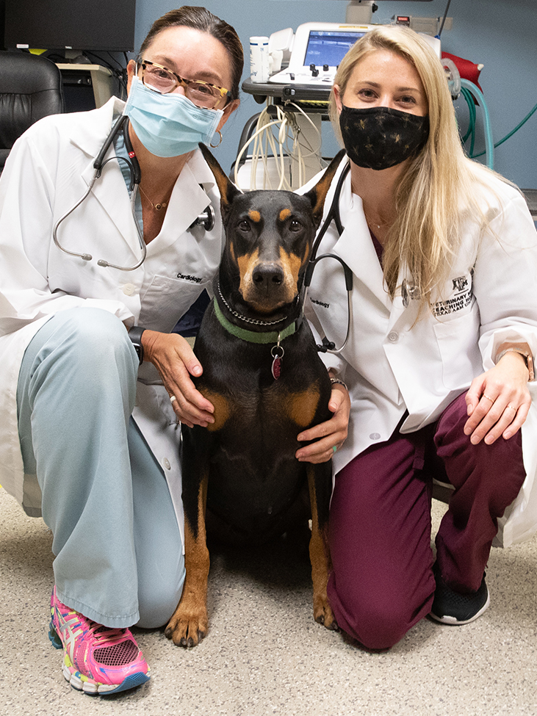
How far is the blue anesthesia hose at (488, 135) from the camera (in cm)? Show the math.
Edge pixels: (467, 79), (493, 168)
True span: about 27.5 cm
Span in pixels = sqrt((493 - 467)^2 + (168 - 79)^2) = 93 px
Focal length: about 820 px
Distance from the camera = focal length * true span / span in pixels = 820 * 27.5 / 93 = 242.5 cm
